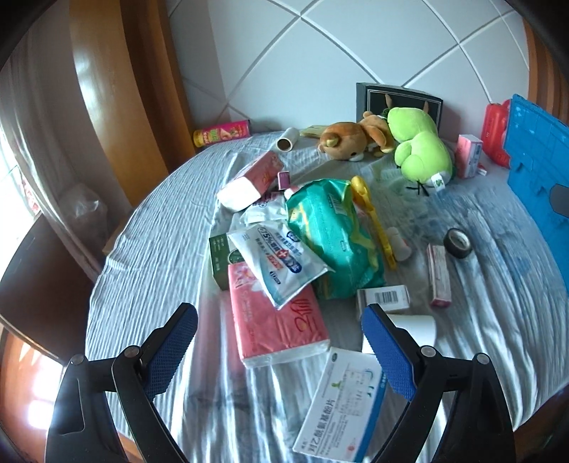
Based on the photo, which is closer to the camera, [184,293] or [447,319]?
[447,319]

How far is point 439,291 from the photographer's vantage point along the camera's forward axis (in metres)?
0.227

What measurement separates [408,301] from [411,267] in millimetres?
86

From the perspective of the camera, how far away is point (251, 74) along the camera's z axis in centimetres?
58.8

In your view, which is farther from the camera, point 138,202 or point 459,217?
point 138,202

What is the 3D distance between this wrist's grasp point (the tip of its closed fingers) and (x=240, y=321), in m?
0.093

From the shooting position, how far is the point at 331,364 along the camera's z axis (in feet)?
0.641

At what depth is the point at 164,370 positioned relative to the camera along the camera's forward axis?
0.233ft

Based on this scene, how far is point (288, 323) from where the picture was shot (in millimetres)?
198

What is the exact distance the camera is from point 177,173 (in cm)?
58.8

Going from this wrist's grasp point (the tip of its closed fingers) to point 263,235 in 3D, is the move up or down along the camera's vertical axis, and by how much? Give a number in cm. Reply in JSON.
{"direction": "up", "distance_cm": 4.4}

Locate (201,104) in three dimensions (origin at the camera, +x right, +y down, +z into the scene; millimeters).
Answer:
(-297, -524, 672)

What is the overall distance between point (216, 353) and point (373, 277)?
0.209 meters

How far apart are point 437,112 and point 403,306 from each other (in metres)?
0.668

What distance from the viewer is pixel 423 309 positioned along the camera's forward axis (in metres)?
0.230

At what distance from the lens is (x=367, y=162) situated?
49.7cm

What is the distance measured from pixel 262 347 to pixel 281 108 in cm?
75.7

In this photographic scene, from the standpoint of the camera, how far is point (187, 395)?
0.191 metres

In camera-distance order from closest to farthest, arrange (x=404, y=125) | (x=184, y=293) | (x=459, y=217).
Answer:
1. (x=184, y=293)
2. (x=459, y=217)
3. (x=404, y=125)

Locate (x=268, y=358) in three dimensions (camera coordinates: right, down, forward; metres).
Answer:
(-0.011, 0.111, 0.192)

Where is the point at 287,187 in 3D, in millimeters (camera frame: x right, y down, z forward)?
(11, -91, 348)

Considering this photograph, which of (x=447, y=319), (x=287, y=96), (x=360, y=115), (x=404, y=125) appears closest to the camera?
(x=447, y=319)

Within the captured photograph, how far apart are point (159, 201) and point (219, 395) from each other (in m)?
0.474

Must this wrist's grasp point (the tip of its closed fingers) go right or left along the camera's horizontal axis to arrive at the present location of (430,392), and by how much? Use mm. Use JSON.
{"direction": "right", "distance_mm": 48}

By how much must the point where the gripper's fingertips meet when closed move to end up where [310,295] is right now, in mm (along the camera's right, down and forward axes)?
(31, 19, 89)

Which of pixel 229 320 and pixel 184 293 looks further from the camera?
pixel 184 293

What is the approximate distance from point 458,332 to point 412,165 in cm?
34.2
